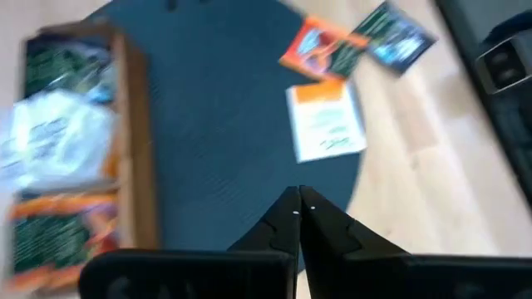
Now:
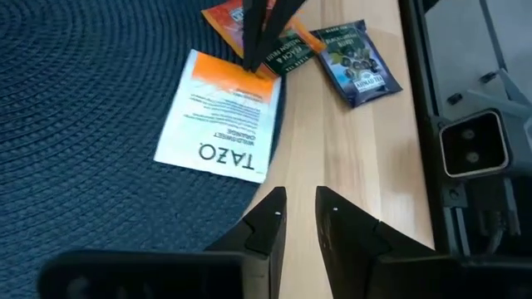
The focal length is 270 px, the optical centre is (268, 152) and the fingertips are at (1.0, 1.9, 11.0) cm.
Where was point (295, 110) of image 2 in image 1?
[364, 94]
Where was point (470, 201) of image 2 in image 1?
[520, 98]
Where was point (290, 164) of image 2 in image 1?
[374, 131]
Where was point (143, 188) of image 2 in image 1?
[301, 177]
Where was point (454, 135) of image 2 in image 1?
[489, 61]
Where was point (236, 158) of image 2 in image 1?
[341, 142]
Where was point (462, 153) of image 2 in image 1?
[500, 72]
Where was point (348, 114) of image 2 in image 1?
[400, 79]
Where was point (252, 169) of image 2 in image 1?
[354, 144]
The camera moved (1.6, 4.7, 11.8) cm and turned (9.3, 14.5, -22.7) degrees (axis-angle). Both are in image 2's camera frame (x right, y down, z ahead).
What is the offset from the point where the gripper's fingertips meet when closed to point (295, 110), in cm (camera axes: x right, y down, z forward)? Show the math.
Match in image 1: (364, 94)
Lens distortion: small
Corrected for the turn = (364, 94) rotated by (-9.3, -14.5, 22.7) degrees = (298, 165)
Shift in y = 165 - 110 = 55 px
Pixels from centre = 165 - 152 = 13 px
Depth = (focal length * move down - pixels from centre * move ahead) / shift = (270 * 4.7 - 13 * 11.8) / 55 = (1269 - 153.4) / 55 = 1115.6 / 55 = 20.3 cm
Right of the camera = (x - centre x) * depth / focal length = (295 - 268) * 20.3 / 270 = 2.0 cm
Down from the camera = (y - centre y) * depth / focal length = (110 - 152) * 20.3 / 270 = -3.2 cm
Offset = (right, down, depth) - fingertips = (2.0, -3.2, 20.3) - (1.0, 1.9, 11.0) = (1.0, -5.1, 9.3) cm
Between the fingers? no
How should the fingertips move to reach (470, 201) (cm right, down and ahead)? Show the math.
Match in image 1: (520, 98)
Lens distortion: small
Corrected for the turn = (520, 98) rotated by (-9.3, -14.5, 22.7) degrees = (410, 219)
Shift in x = 410 - 470 = -60 px
Pixels from centre = 410 - 268 = 142 px
Depth = (focal length * move right - pixels from centre * move ahead) / shift = (270 * 1.6 - 142 * 11.8) / (-60) = (432 - 1675.6) / (-60) = -1243.6 / (-60) = 20.7 cm
Right of the camera: about 15.7 cm
Down from the camera: about 3.9 cm
Offset = (right, down, depth) - fingertips = (15.7, 3.9, 20.7) - (1.0, 1.9, 11.0) = (14.7, 2.0, 9.7) cm
Between the fingers? no
